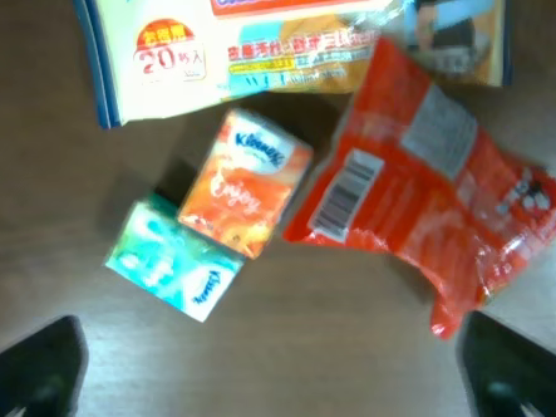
For the orange pack at (257,160) versus the teal pack at (163,258) in the camera frame, the vertical direction is up.
Left/right direction to push the orange pack at (257,160) to the teal pack at (163,258): left.
Left/right direction to push the red snack packet to the orange pack at (257,160): left.
